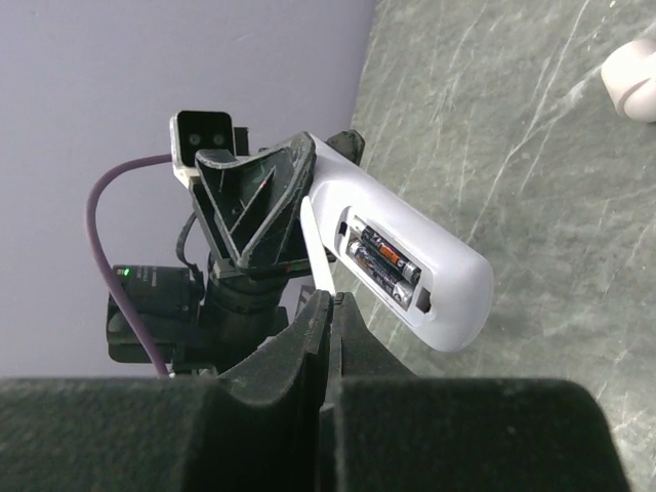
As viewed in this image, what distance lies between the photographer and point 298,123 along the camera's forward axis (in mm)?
674

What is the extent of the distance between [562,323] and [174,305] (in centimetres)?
26.5

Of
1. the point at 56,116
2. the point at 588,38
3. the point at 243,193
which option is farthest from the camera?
the point at 56,116

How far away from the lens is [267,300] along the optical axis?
1.031 ft

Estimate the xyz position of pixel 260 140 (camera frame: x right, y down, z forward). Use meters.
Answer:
(-0.098, -0.155, 0.660)

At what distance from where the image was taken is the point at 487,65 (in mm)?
399

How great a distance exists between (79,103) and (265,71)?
24.6cm

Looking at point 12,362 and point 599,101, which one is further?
point 12,362

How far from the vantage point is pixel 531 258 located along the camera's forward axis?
1.061 feet

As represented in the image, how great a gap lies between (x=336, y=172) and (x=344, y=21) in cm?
54.7

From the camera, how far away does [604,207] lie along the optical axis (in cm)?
27.5

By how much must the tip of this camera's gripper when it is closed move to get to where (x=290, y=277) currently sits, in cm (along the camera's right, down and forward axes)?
(-2.4, 0.1, 12.2)

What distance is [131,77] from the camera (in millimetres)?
588

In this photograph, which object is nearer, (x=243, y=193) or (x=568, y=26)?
(x=243, y=193)

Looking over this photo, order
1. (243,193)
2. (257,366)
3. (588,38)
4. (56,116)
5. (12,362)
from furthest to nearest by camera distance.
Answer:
(12,362) > (56,116) > (588,38) > (243,193) > (257,366)

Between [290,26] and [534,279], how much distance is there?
0.52 m

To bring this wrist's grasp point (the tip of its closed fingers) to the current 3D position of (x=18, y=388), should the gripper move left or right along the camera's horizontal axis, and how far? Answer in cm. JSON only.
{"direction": "left", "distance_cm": 2.5}

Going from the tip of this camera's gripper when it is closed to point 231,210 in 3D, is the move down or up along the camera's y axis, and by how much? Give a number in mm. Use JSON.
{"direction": "up", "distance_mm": 39}

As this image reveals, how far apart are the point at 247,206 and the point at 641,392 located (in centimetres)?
24.3

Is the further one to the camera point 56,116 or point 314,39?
point 314,39

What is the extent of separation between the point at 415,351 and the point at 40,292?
0.49 meters

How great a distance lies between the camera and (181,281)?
32.2 cm

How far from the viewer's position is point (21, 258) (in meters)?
0.58

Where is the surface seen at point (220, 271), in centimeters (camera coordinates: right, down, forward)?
(-5.9, 1.4, 24.8)

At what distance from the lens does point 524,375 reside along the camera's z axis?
0.31 m

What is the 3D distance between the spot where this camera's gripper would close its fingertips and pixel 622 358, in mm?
205

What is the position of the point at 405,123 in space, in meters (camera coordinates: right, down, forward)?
(0.091, -0.144, 0.519)
